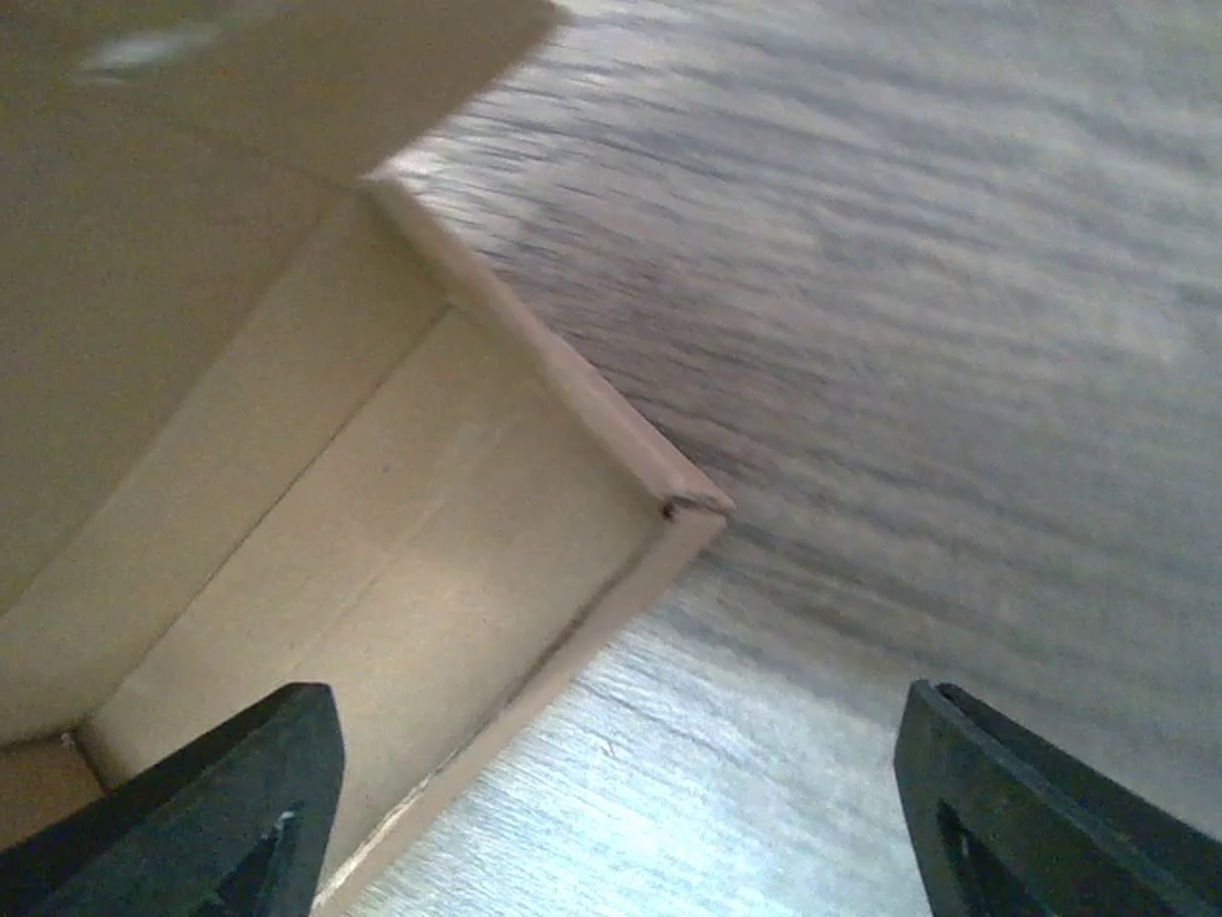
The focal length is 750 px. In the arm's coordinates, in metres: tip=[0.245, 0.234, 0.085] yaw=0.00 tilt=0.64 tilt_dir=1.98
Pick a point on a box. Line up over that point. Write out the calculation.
Box: at (302, 453)
Going straight down, the gripper lands at: (713, 658)
Gap right in the image ≈ -0.105 m
Gap up in the image ≈ 0.048 m
Image right, in the arm's axes = (cos(yaw), sin(yaw)) = (cos(0.00), sin(0.00)) = (1.000, 0.000)
Image up, in the arm's axes = (-sin(yaw), cos(yaw)) = (0.000, 1.000)
Move = gap right × image right + gap up × image up = -0.105 × (1.000, 0.000) + 0.048 × (0.000, 1.000) = (-0.105, 0.048) m
Target = tip + move = (0.245, 0.234) + (-0.105, 0.048) = (0.140, 0.282) m
Distance to move = √((-0.105)² + 0.048²) = 0.115 m
Lined up already (within 0.02 m)? 0.115 ≥ 0.02, so no
